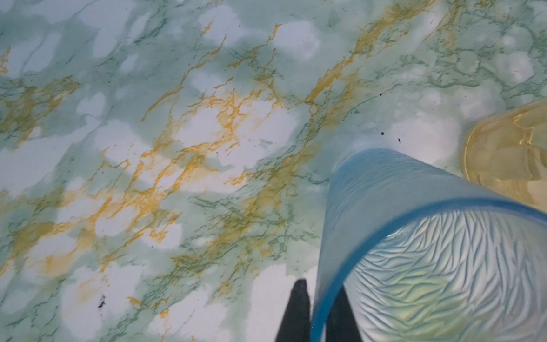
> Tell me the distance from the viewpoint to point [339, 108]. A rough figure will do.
0.22 m
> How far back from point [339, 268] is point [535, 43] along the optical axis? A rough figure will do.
0.11 m
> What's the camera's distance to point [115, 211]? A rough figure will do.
0.24 m
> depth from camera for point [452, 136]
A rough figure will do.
0.21 m
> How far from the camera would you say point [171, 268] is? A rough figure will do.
0.24 m
